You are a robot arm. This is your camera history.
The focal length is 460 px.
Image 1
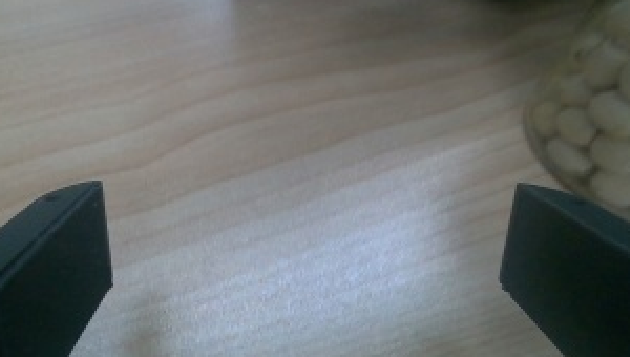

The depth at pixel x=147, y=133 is 16.8 cm.
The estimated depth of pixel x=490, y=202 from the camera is 16.1 cm.
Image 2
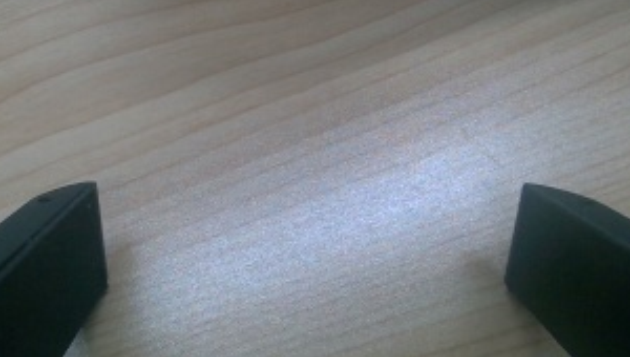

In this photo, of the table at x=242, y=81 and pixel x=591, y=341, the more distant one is the table at x=242, y=81.
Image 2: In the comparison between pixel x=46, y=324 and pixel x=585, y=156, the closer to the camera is pixel x=46, y=324.
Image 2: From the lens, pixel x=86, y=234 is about 8.5 cm away.
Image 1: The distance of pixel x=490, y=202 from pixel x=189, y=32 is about 14.3 cm.
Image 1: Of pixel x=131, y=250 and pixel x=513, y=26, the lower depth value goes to pixel x=131, y=250.
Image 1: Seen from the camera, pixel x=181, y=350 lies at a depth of 12.6 cm.
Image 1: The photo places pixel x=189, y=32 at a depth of 20.1 cm.
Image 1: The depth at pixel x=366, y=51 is 20.1 cm.
